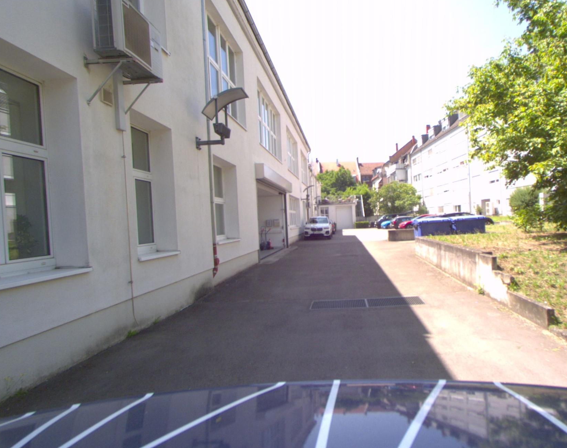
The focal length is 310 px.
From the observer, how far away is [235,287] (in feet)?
28.1

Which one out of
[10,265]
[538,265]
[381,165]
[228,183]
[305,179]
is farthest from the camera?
[381,165]

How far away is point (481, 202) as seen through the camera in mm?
32249

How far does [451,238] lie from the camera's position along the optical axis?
28.9 feet

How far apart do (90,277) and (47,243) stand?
59 cm

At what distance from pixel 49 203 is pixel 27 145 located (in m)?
0.68

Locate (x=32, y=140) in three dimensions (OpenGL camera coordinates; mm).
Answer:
(-2812, 964, -4176)

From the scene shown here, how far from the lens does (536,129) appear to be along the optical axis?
5074 mm

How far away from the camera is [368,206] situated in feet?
184

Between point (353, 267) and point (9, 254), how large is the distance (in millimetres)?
7895

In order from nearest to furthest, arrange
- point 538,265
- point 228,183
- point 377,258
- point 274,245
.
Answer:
point 538,265 < point 228,183 < point 377,258 < point 274,245

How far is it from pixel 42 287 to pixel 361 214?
162ft

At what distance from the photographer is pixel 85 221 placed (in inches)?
168

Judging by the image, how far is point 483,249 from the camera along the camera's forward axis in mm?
6487

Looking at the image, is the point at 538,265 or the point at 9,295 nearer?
the point at 9,295

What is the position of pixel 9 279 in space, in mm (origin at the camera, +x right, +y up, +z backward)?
(-2785, -583, -3830)

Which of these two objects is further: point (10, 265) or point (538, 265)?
point (538, 265)

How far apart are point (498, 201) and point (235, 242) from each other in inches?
1211

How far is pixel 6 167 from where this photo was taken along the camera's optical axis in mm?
3875

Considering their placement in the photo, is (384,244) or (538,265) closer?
(538,265)

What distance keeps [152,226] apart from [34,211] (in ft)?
6.87

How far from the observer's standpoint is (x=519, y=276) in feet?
15.0

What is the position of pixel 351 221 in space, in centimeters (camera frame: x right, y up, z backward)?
(1089, 31, -4712)
